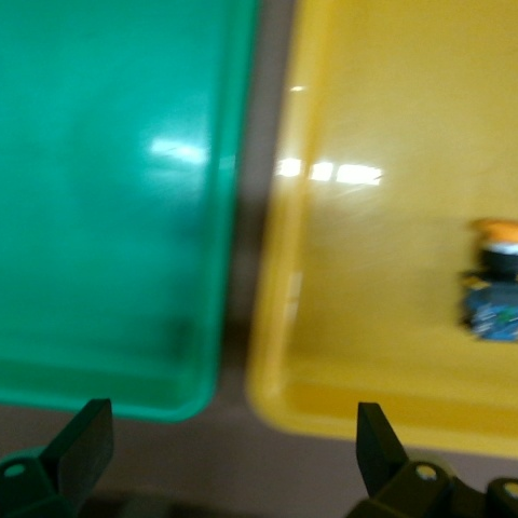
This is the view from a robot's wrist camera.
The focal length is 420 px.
(1) If the fingertips moved straight toward the yellow tray seen at <437, 116> and could travel 4.2 inches, would they fall short of it?
1. No
2. Yes
Solution: 2.
(2) In the camera frame, which vertical direction should the end effector take to reach the green tray seen at <80, 123>: down or up?
1. up
2. down
Solution: 1.
(3) which way does the green tray seen at <80, 123> need to move to get to the yellow tray seen at <437, 116>? left or right?
1. right
2. left
Solution: 1.
